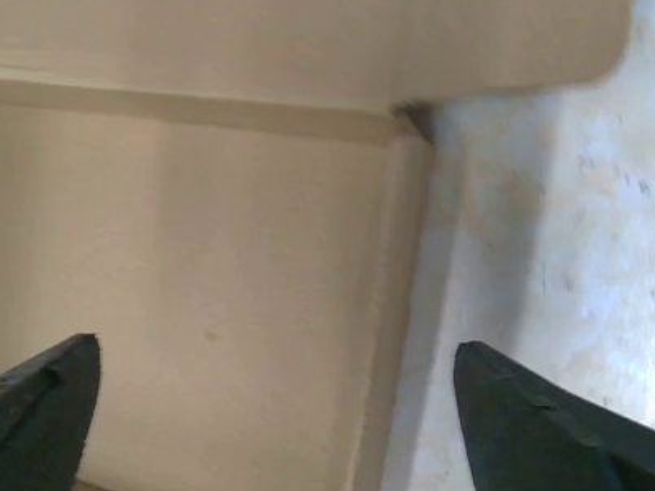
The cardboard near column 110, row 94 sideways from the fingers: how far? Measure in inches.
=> It's 2.3 in left.
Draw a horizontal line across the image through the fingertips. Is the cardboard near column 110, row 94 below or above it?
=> In the image, the cardboard near column 110, row 94 is above the fingertips.
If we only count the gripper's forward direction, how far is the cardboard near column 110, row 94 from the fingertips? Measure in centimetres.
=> 11.3 cm along the approach axis.
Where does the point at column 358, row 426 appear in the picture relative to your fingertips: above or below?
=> In the picture, the point at column 358, row 426 is below the fingertips.
